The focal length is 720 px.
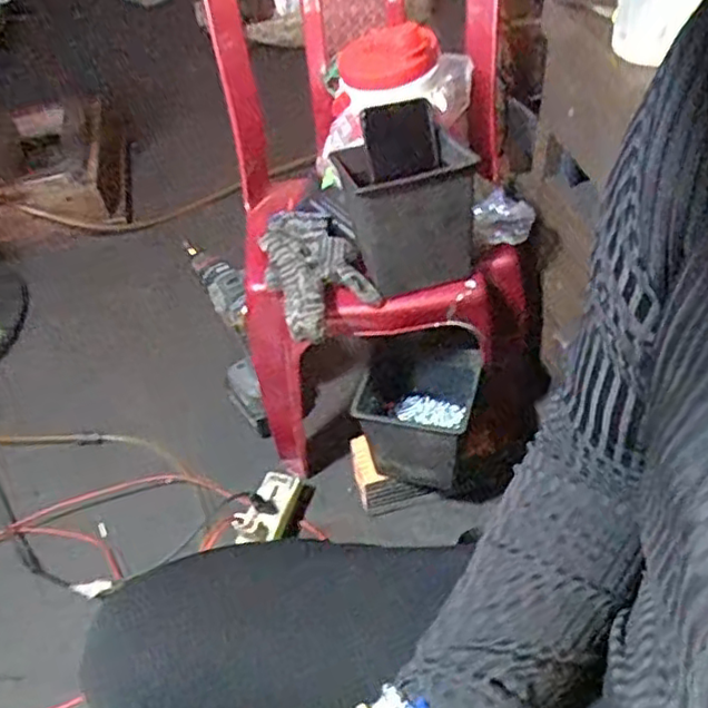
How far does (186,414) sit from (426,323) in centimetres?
77.1

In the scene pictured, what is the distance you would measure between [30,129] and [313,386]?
42.50 inches

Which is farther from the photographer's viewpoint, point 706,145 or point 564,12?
point 564,12

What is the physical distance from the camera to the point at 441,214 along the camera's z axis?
28.11 inches

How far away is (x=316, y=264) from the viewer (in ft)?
2.506

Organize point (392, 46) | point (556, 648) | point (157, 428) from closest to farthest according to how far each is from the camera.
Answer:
1. point (556, 648)
2. point (392, 46)
3. point (157, 428)

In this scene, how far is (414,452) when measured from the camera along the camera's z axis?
0.852 meters

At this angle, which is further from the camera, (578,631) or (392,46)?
(392,46)

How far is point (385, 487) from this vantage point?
2.922 ft

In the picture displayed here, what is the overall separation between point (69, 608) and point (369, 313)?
52.6 centimetres

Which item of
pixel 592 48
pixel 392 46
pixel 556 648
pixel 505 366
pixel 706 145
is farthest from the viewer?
pixel 505 366

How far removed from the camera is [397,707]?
13.91 inches

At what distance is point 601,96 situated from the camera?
68.7 cm

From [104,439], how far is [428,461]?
0.509 meters

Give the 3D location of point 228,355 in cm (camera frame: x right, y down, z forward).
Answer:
(-24.5, 0.3, 141.6)

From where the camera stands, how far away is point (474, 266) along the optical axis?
779mm

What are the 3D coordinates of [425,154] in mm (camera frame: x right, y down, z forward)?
(84, -234, 847)

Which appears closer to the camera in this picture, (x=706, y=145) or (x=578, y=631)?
(x=706, y=145)

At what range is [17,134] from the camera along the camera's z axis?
66.59 inches

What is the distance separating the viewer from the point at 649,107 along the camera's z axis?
26.1 centimetres

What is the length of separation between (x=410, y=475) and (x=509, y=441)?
0.490 feet

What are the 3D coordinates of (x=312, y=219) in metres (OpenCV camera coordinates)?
(-0.049, -0.158, 0.855)

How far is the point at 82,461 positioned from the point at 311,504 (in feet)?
1.172
